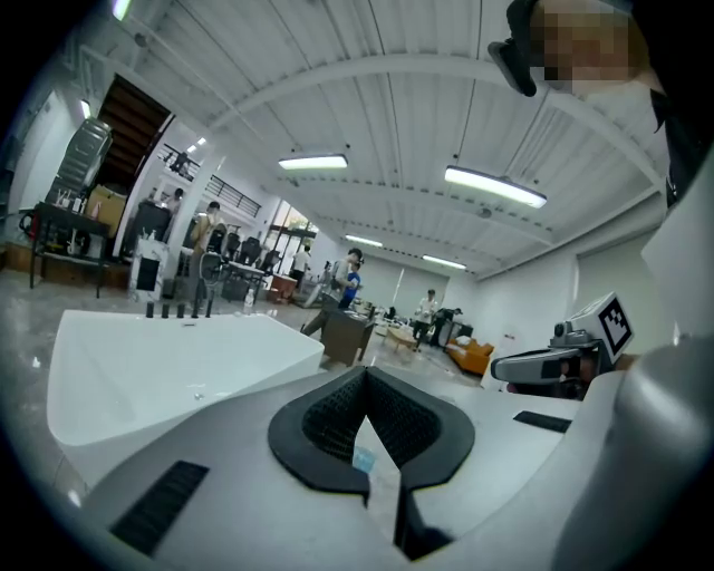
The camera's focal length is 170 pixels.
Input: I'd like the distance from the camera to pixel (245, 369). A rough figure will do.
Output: Roughly 64cm from the viewpoint.
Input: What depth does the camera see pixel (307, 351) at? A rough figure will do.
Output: Maybe 108cm.
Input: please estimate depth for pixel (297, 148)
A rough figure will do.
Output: The depth is 223cm.
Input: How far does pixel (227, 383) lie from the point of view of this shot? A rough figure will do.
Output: 50cm, roughly.
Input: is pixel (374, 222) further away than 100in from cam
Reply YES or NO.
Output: YES
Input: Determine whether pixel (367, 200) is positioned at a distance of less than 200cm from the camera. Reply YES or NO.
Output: NO
